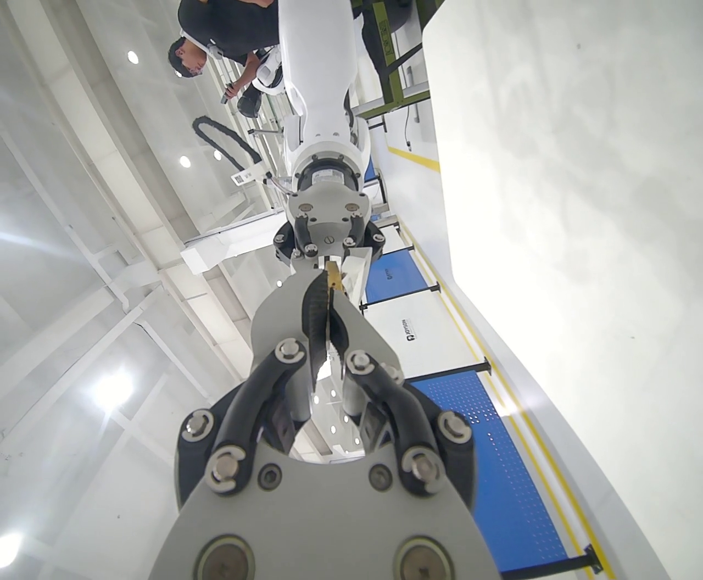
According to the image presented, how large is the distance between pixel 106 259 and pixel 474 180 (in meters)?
4.137

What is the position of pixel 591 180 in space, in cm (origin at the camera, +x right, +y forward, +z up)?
(24.5, 23.0, 10.6)

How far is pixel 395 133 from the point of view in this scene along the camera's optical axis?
12.184 feet

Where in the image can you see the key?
(335, 275)

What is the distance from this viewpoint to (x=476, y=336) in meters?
2.621

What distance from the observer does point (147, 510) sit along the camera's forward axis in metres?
2.928

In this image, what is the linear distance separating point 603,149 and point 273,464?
33.3cm

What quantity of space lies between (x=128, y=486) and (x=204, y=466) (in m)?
4.177

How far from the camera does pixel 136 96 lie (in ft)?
12.391

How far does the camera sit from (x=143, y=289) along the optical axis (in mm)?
3559

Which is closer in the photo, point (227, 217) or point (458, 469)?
point (458, 469)

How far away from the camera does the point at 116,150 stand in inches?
122.36

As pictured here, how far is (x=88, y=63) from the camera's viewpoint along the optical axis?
10.234 feet

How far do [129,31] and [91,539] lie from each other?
6587 mm

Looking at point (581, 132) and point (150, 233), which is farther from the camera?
point (150, 233)

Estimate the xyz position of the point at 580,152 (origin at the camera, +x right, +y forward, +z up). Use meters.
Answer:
(0.238, 0.234, 0.135)

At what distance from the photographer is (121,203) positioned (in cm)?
338.2

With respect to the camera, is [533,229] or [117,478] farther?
[117,478]
